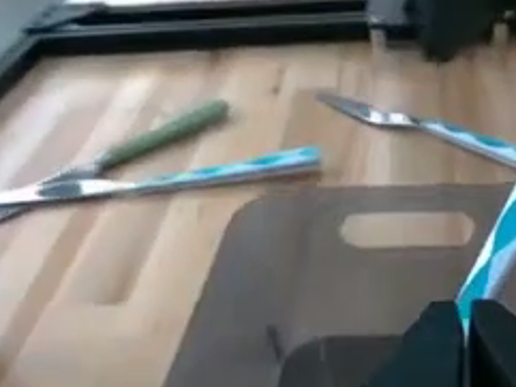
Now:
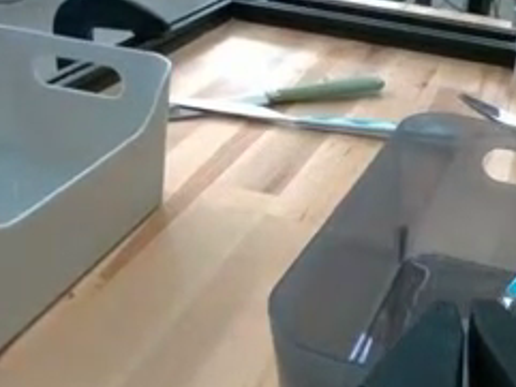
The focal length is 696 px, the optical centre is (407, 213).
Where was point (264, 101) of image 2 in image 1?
[93, 170]
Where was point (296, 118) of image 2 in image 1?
[134, 185]
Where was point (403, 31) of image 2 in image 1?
[241, 27]
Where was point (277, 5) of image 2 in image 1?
[91, 29]
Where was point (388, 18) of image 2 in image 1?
[222, 14]
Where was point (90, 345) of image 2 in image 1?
out of view
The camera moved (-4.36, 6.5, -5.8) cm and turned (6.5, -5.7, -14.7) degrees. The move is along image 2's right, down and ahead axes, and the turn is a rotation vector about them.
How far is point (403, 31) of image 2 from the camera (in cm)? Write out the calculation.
Same point in image 1: (241, 27)
Lens distortion: small
Without the rotation = (241, 27) rotated by (-6.5, 5.7, 14.7) degrees = (356, 85)
Shift in y = 85 - 31 = 54 px
Pixels from centre = 85 - 213 = -128 px
Depth = (focal length * move down - pixels from centre * move ahead) / shift = (696 * 6.5 - (-128) * (-5.8)) / 54 = (4524 - 742.4) / 54 = 3781.6 / 54 = 70.0 cm
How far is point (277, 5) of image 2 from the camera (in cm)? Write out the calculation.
Same point in image 1: (91, 29)
Lens distortion: small
Without the rotation = (91, 29) rotated by (-6.5, 5.7, 14.7) degrees = (221, 55)
Shift in x = 221 - 277 = -56 px
Pixels from centre = 221 - 407 = -186 px
Depth = (focal length * move right - pixels from centre * move ahead) / shift = (696 * (-4.36) - (-186) * (-5.8)) / (-56) = (-3034.56 - 1078.8) / (-56) = -4113.36 / (-56) = 73.5 cm
